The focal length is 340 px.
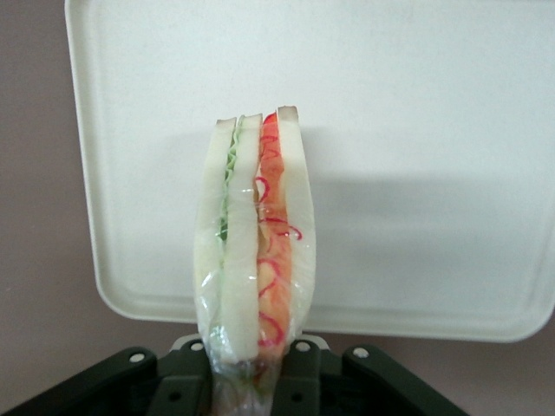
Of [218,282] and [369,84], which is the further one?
[369,84]

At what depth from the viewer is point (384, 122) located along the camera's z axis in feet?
0.802

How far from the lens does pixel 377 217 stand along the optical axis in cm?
26.5

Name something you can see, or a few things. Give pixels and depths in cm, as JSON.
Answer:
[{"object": "tray", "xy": [416, 113], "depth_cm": 24.1}, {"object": "sandwich", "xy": [256, 243], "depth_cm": 12.2}]

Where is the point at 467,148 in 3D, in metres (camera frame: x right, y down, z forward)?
(0.139, -0.047, 0.247)

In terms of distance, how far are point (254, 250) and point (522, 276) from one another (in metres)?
0.264

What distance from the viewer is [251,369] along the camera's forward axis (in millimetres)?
103

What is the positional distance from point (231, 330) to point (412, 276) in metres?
0.215

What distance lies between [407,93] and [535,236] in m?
0.156

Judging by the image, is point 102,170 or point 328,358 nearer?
point 328,358

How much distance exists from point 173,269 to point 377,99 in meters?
0.211

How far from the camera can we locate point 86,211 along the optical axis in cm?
27.5

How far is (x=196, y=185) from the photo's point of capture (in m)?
0.263

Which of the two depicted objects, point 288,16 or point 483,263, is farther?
point 483,263

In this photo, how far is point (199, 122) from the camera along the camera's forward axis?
9.81 inches

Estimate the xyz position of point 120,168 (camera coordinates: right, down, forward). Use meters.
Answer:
(-0.124, -0.034, 0.261)

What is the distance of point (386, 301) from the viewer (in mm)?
286

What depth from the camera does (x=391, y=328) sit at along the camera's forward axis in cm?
29.3
